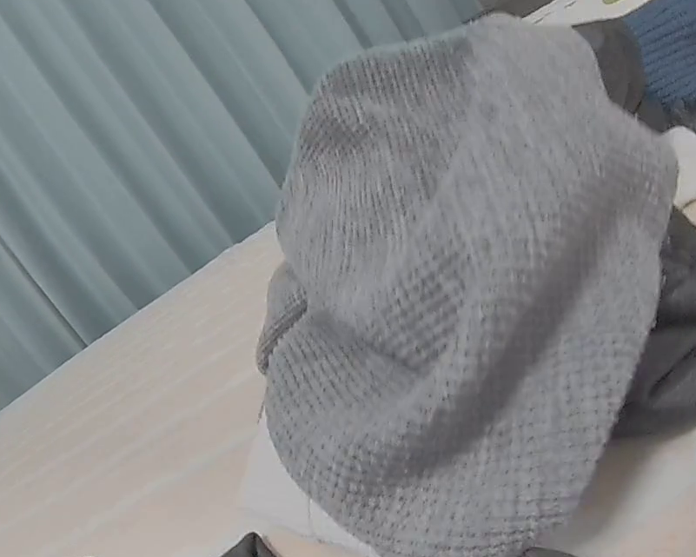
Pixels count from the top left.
**Is the distance from the camera to the spot at pixel (268, 259) smaller than the distance from the camera to the spot at pixel (553, 160)?**
No.

**Compute the depth of the spot at pixel (226, 237) in camera coordinates.**
128.0 cm.

**Does the spot at pixel (577, 3) fall at a range of less than 120 cm from the camera?**
Yes.

